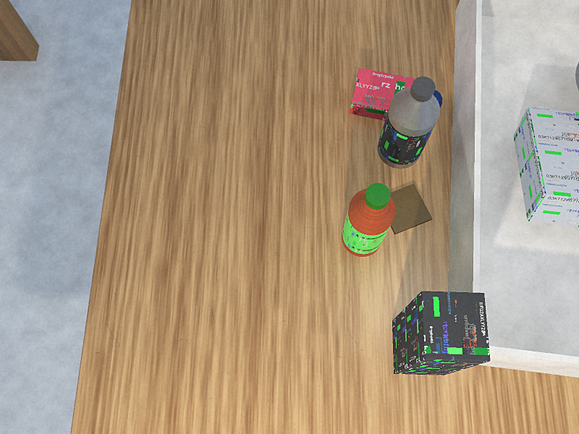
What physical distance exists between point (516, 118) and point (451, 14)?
0.223 m

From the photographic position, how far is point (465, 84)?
2.778 feet

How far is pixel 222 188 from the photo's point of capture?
86.6 cm

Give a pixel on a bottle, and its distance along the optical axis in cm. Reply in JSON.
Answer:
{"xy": [409, 124], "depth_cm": 75.7}

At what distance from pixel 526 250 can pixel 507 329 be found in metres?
0.123

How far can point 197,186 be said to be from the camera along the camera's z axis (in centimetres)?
86.8

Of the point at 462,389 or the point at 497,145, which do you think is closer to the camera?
the point at 462,389

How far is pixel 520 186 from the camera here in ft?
2.830

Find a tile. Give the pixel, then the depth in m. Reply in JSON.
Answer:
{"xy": [408, 209], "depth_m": 0.848}

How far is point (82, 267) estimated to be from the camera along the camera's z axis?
1705 mm

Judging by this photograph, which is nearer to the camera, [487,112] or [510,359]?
[510,359]

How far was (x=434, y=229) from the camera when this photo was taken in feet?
2.764

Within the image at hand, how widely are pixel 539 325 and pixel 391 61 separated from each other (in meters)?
0.479

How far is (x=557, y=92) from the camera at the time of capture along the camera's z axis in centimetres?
92.0

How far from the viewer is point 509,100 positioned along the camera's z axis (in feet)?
3.002

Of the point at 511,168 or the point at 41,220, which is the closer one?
the point at 511,168

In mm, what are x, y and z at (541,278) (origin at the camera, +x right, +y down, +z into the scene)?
(365, 90, 813)

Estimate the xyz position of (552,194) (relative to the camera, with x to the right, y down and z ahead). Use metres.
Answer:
(0.348, -0.029, 0.744)

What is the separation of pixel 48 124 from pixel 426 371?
159.4 centimetres
